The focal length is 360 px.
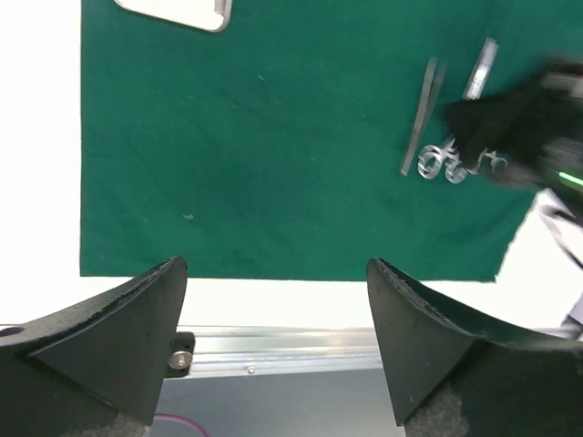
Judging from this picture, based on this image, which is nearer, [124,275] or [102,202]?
[102,202]

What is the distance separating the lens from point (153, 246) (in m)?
0.380

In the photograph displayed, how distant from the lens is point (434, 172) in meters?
0.452

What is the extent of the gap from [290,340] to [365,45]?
38.8 cm

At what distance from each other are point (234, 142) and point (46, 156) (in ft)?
0.551

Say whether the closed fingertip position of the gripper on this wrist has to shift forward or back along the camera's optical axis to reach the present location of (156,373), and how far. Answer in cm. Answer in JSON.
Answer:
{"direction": "back", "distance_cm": 3.5}

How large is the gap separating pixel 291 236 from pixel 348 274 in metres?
0.109

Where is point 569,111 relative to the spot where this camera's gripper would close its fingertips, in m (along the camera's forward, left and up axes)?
(0.081, -0.187, 0.089)

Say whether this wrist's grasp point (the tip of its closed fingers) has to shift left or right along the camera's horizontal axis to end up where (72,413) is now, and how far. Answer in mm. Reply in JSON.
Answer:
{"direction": "left", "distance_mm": 39}

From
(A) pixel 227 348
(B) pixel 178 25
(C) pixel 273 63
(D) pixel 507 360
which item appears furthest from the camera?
(A) pixel 227 348

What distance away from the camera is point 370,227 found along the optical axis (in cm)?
46.0

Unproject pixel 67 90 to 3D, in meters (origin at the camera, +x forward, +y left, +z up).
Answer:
(0.296, 0.186, 0.111)

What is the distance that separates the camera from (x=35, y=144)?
306 millimetres

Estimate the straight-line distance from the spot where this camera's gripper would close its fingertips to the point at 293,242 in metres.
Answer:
0.284

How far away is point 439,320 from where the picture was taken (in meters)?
0.082

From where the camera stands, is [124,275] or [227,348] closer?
[124,275]

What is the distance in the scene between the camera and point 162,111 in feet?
1.067

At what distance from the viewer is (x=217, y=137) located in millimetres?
351

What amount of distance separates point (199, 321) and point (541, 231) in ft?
1.797

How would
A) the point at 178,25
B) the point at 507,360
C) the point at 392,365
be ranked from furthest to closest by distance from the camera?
the point at 178,25 → the point at 392,365 → the point at 507,360

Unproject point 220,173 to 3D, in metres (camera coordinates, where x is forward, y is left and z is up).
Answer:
(0.368, 0.070, 0.051)

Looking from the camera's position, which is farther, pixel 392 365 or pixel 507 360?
pixel 392 365

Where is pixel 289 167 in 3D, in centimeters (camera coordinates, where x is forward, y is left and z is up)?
(38.8, 0.0, 6.0)

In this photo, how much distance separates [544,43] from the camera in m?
0.419

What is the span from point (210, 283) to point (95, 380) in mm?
352

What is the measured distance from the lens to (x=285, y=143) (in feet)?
1.232

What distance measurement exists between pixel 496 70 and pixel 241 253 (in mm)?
367
